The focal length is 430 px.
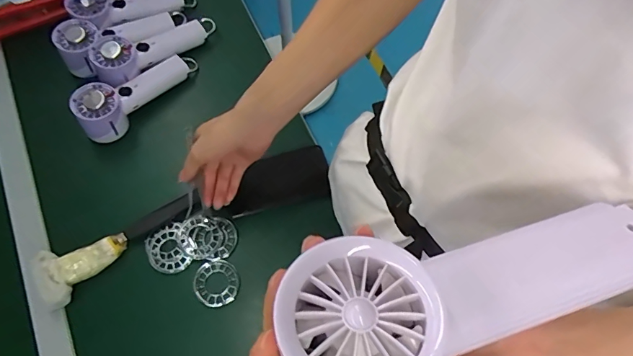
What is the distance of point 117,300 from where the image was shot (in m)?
0.559

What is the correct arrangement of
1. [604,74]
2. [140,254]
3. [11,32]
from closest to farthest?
1. [604,74]
2. [140,254]
3. [11,32]

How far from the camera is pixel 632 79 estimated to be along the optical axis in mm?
181

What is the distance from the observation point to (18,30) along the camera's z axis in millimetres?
693

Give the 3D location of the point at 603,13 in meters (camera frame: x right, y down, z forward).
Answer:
(0.113, -0.065, 0.175)

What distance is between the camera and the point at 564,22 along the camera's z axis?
0.187m

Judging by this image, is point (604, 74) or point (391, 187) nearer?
point (604, 74)

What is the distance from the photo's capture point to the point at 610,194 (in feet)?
0.730

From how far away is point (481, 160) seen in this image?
255 millimetres

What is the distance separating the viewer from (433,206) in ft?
1.002

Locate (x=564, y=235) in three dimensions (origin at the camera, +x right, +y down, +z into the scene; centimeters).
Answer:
(11.2, 2.6, 20.0)

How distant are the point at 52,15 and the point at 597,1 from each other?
2.587 feet

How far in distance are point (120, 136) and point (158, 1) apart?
25.8 cm

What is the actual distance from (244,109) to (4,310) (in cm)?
50.1

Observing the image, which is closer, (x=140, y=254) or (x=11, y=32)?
(x=140, y=254)

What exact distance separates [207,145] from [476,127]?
1.036ft

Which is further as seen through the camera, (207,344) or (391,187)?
(207,344)

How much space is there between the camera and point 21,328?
65.1 centimetres

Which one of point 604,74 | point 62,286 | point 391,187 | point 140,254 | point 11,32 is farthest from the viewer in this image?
point 11,32

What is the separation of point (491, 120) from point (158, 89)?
0.554 metres

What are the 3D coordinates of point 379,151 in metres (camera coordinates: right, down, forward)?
(0.055, -0.023, 0.379)

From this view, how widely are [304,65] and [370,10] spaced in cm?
8.0

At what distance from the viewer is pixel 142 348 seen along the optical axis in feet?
1.857
